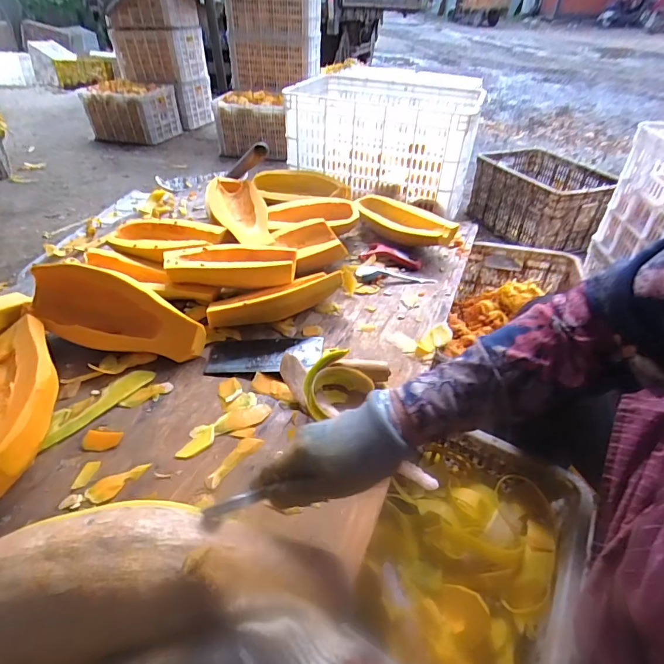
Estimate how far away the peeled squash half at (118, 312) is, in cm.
62.3
